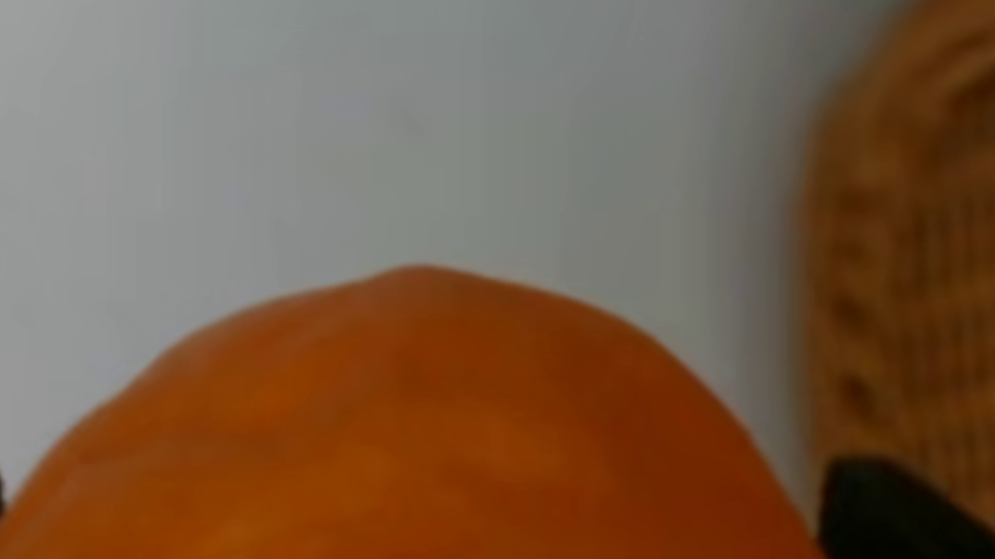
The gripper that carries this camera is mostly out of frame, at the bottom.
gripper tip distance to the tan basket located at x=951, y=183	18 centimetres
